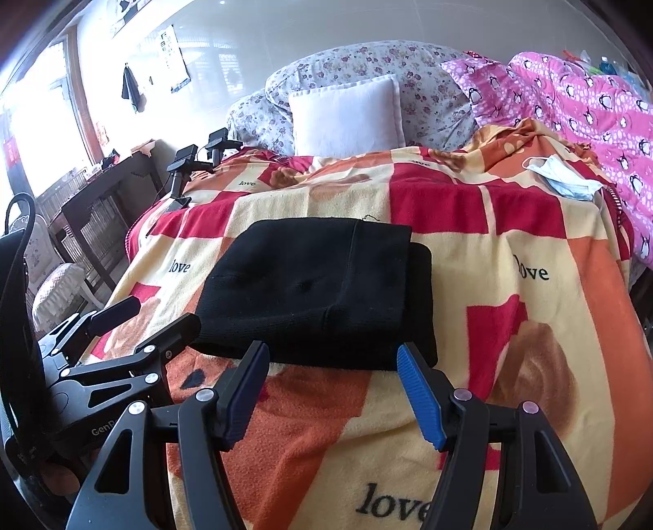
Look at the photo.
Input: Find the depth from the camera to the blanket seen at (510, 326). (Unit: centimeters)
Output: 16.9
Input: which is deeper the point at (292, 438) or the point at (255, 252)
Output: point at (255, 252)
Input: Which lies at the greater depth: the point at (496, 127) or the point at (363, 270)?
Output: point at (496, 127)
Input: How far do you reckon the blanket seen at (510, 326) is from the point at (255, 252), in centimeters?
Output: 24.5
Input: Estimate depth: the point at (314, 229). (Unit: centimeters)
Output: 23.6
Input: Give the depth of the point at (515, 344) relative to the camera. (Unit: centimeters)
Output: 16.8
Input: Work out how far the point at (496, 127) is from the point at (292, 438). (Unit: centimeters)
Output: 77.4
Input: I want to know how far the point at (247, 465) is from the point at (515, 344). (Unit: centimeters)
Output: 23.6
